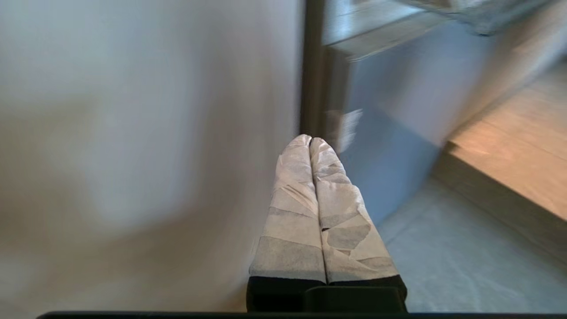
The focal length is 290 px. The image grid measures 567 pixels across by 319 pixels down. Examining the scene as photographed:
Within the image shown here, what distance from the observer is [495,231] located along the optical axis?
112.4 centimetres

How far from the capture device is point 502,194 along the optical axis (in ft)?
4.094

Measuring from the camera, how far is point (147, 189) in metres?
0.430

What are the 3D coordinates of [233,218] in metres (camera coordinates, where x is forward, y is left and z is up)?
(0.620, 0.105, -0.121)

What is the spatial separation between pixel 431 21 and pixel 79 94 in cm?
58.3

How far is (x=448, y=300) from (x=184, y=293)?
33.08 inches

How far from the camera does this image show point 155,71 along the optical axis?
339 mm

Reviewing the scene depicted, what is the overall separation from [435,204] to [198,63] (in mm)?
1165

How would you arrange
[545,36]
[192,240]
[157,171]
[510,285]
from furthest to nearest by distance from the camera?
1. [545,36]
2. [510,285]
3. [192,240]
4. [157,171]

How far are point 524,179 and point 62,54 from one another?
1678mm

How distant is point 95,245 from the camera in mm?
427

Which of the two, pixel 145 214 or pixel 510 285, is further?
pixel 510 285

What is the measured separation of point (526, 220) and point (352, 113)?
1.120 metres

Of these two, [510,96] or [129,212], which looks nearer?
[129,212]

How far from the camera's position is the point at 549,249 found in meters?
1.071

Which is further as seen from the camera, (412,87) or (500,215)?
(500,215)

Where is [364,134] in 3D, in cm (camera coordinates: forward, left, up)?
(59.0, -16.6, 5.6)

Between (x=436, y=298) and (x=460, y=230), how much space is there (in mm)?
316

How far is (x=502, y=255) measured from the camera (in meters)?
1.055

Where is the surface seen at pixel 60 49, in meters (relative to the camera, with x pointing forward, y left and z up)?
(0.272, 0.208, 0.105)

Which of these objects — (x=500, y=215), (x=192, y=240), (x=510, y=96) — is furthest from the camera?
(x=510, y=96)

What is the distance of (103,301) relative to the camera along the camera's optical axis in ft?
1.666

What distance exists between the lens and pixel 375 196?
87.8 centimetres
